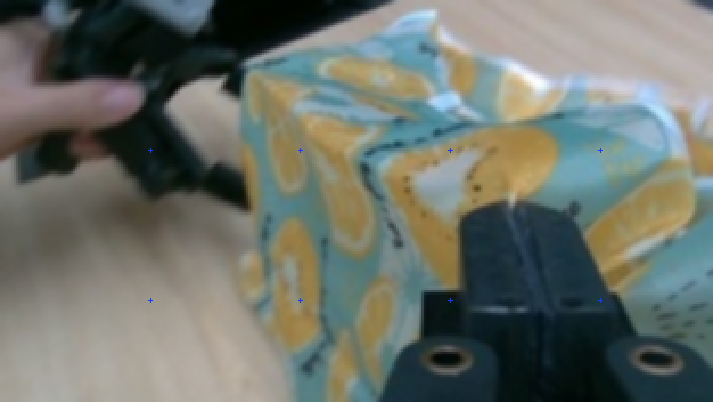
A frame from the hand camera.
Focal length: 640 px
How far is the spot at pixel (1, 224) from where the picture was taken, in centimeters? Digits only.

46.3

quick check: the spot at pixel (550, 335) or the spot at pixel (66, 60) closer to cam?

spot at pixel (550, 335)

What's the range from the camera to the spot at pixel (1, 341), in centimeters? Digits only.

39.0

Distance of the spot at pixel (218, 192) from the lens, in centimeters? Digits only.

37.4

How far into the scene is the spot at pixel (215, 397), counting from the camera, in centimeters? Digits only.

34.0

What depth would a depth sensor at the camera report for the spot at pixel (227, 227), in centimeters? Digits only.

42.6

